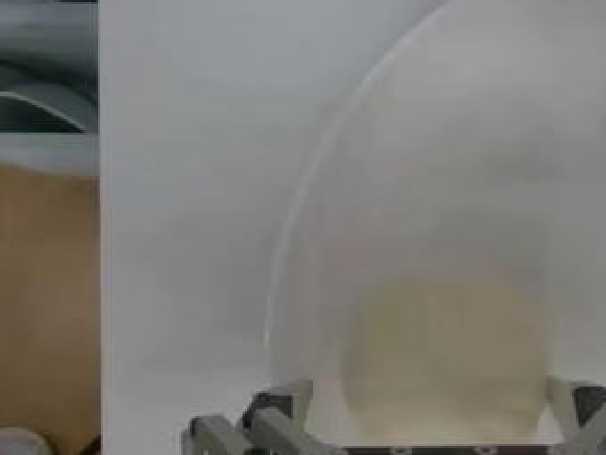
Pixel (185,217) sits 25.5 cm from the camera.
For pixel (269,313) versus pixel (50,231), closer to the camera is pixel (269,313).
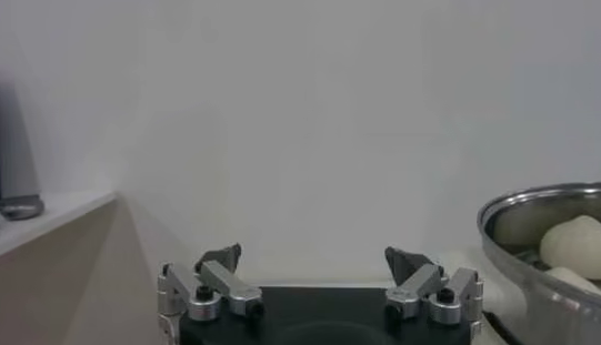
Pixel (424,132) sits 63.3 cm from the camera.
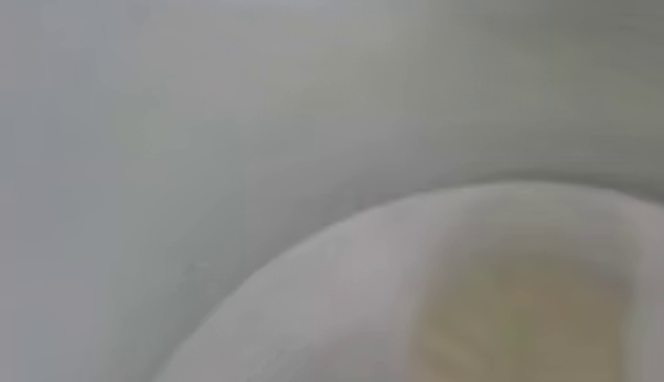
Pixel (143,8) sits 31.8 cm from the camera.
